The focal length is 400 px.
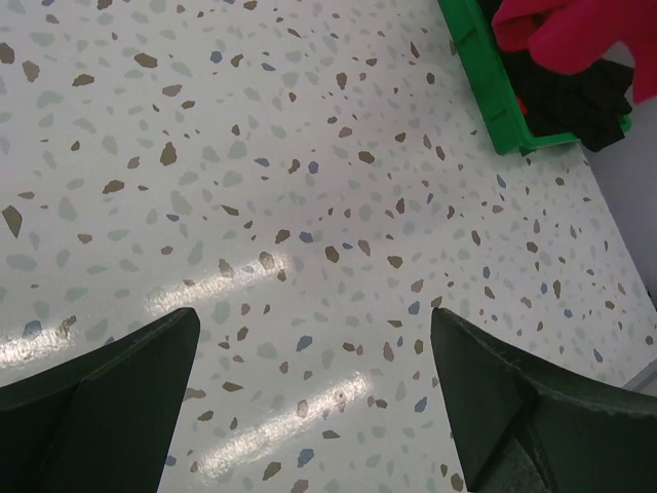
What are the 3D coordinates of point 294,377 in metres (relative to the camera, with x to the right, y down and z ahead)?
(-0.039, 0.121, 0.379)

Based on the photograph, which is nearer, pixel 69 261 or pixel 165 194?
pixel 69 261

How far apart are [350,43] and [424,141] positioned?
155 millimetres

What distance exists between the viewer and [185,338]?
0.439 feet

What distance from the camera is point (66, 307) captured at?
0.321 m

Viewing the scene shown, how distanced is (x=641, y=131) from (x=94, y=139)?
0.737 meters

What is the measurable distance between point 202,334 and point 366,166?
10.20 inches

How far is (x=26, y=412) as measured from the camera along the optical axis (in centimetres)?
6.4

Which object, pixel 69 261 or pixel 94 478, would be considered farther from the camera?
pixel 69 261

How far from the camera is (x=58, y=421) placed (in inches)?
2.82

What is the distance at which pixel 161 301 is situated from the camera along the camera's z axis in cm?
34.9

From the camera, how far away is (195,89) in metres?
0.409

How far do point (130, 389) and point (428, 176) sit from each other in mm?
458

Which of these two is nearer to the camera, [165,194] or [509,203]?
[165,194]

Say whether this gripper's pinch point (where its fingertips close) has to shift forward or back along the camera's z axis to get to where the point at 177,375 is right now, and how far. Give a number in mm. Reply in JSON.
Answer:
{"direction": "back", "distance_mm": 22}

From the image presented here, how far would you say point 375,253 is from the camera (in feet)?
1.467

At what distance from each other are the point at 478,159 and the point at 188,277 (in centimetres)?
40.7

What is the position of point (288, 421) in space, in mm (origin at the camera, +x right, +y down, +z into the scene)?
(-43, 158, 367)

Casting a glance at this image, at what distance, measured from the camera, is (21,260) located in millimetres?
316

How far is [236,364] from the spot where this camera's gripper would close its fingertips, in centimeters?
24.2

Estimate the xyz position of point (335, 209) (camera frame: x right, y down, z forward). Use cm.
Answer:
(0.0, -4.5, 44.0)

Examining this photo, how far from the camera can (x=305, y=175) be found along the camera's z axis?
43.6 cm

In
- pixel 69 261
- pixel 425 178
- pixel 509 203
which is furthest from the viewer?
pixel 509 203

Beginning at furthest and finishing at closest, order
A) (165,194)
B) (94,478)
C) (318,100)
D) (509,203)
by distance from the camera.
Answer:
(509,203), (318,100), (165,194), (94,478)

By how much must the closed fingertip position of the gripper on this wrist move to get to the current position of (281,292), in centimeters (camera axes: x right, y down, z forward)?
(-4.4, 1.7, 24.6)

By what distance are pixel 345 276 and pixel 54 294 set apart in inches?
10.23

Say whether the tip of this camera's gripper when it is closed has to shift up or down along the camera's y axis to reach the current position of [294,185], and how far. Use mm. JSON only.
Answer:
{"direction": "up", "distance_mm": 93}
